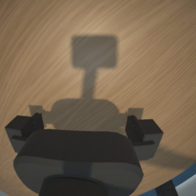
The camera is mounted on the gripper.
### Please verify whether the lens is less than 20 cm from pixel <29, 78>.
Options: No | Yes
Yes

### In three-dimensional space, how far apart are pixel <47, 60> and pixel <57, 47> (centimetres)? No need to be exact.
2 cm

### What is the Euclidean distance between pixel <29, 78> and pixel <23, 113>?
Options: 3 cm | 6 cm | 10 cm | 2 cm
6 cm

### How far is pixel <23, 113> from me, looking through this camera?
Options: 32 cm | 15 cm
15 cm

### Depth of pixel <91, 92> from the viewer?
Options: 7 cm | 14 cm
14 cm

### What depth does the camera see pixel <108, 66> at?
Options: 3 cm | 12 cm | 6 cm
12 cm

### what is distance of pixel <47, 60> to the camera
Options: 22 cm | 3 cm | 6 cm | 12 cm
12 cm

